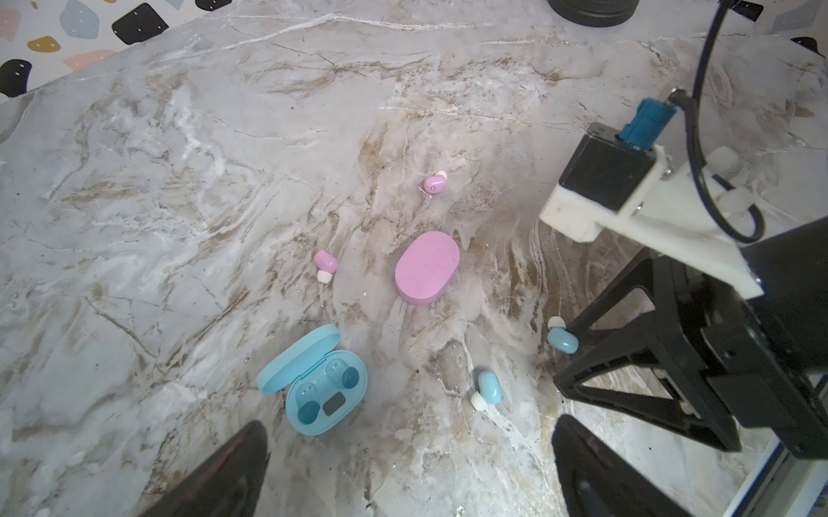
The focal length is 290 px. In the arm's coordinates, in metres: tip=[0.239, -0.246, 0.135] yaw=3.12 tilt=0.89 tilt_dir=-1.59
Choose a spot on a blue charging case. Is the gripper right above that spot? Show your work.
Blue charging case: pixel (326, 374)
Spot straight below the gripper: (407, 425)
Gap right in the image ≈ -0.058 m
Gap up in the image ≈ 0.032 m
Image right, in the arm's axes = (cos(yaw), sin(yaw)) = (cos(3.12), sin(3.12)) = (-1.000, 0.022)
Image up, in the arm's axes = (-sin(yaw), cos(yaw)) = (-0.022, -1.000)
Move = gap right · image right + gap up · image up = -0.058 · (-1.000, 0.022) + 0.032 · (-0.022, -1.000) = (0.057, -0.033) m
Target = tip + move = (0.239, -0.246) + (0.057, -0.033) = (0.296, -0.279) m
Length of the move = √(0.057² + (-0.033)²) = 0.066 m
Lined up (within 0.02 m)? 0.066 ≥ 0.02, so no
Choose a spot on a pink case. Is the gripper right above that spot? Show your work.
Pink case: pixel (427, 266)
Spot straight below the gripper: (407, 425)
Gap right in the image ≈ 0.016 m
Gap up in the image ≈ 0.104 m
Image right, in the arm's axes = (cos(yaw), sin(yaw)) = (cos(3.12), sin(3.12)) = (-1.000, 0.022)
Image up, in the arm's axes = (-sin(yaw), cos(yaw)) = (-0.022, -1.000)
Move = gap right · image right + gap up · image up = 0.016 · (-1.000, 0.022) + 0.104 · (-0.022, -1.000) = (-0.018, -0.104) m
Target = tip + move = (0.239, -0.246) + (-0.018, -0.104) = (0.221, -0.350) m
Length of the move = √((-0.018)² + (-0.104)²) = 0.106 m
Lined up (within 0.02 m)? 0.106 ≥ 0.02, so no
